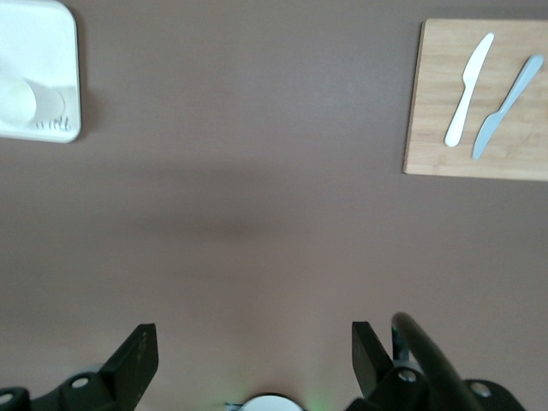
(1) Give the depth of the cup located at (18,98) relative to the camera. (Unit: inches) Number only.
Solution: 20.1
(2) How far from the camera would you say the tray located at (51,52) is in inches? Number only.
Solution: 21.6
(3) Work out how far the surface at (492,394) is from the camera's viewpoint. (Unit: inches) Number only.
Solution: 3.6
